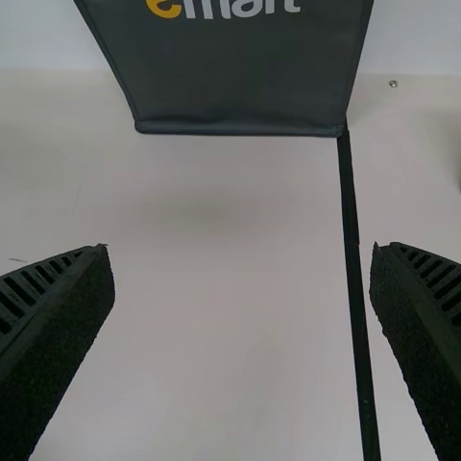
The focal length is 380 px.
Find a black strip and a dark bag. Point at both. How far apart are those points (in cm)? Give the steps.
Black strip: at (346, 165), depth ~ 51.9 cm
Dark bag: at (201, 66), depth ~ 43.6 cm
Offset across the image ~ 21.1 cm
Depth offset = 51.9 - 43.6 = 8.3 cm
Straight-line distance = sqrt(offset across the image**2 + depth offset**2) = sqrt(21.1**2 + 8.3**2) = 22.7 cm
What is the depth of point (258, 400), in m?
0.39
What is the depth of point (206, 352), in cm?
41.2
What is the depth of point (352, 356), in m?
0.41
